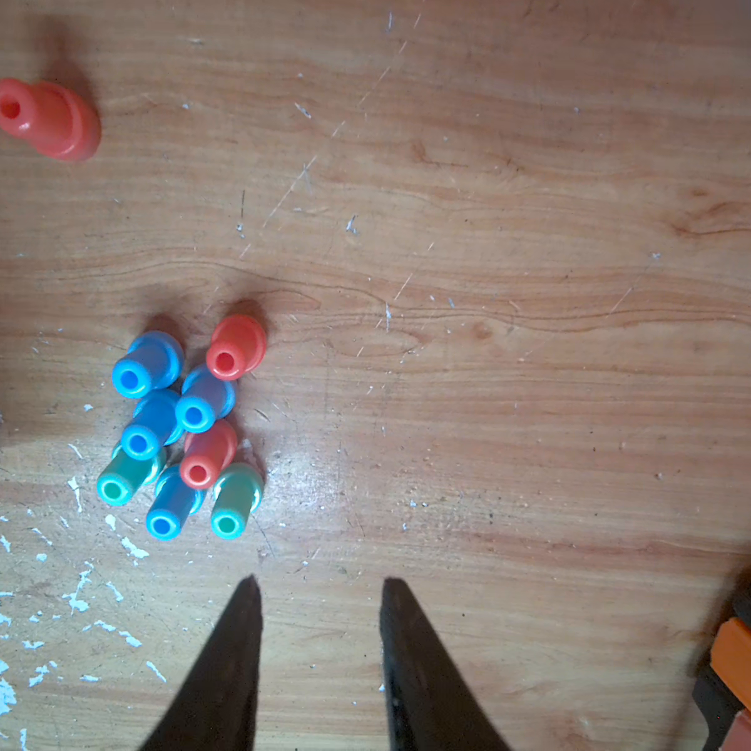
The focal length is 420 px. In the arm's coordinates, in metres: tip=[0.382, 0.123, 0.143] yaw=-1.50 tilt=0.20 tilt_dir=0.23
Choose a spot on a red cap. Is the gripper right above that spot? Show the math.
Red cap: at (40, 113)
Going straight down, the gripper lands at: (333, 400)
Gap right in the image ≈ -0.108 m
Gap up in the image ≈ 0.115 m
Image right, in the arm's axes = (cos(yaw), sin(yaw)) = (cos(-1.50), sin(-1.50)) = (0.071, -0.997)
Image up, in the arm's axes = (-sin(yaw), cos(yaw)) = (0.997, 0.071)
Move = gap right * image right + gap up * image up = -0.108 * (0.071, -0.997) + 0.115 * (0.997, 0.071) = (0.107, 0.116) m
New position = tip + move = (0.382, 0.123) + (0.107, 0.116) = (0.489, 0.239) m
Length of the move = sqrt(0.107^2 + 0.116^2) = 0.158 m
Lined up (within 0.02 m)? 0.158 >= 0.02, so no
